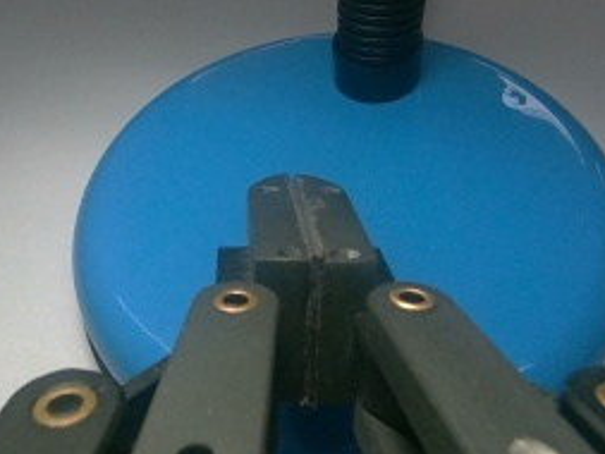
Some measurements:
Q: Estimate how far from the lens point column 505, row 120 is.
a: 0.143 m
b: 0.232 m
A: a
Q: Less than 0.05 m from the camera: is that where point column 599, row 309 is?
a: Yes
b: No
A: b
Q: is point column 589, row 115 closer than 0.3 m to the camera
a: No
b: Yes
A: b
Q: What's the spatial distance between point column 166, row 99 and point column 599, row 309?
a: 0.251 m
b: 0.124 m
A: b
Q: Please estimate how far point column 180, row 123 lies from point column 422, row 63.
a: 0.047 m
b: 0.074 m
c: 0.186 m
d: 0.118 m
A: b
Q: Please compare point column 422, row 63 and point column 233, row 321 and say which is nearer to the camera.
a: point column 233, row 321
b: point column 422, row 63
A: a
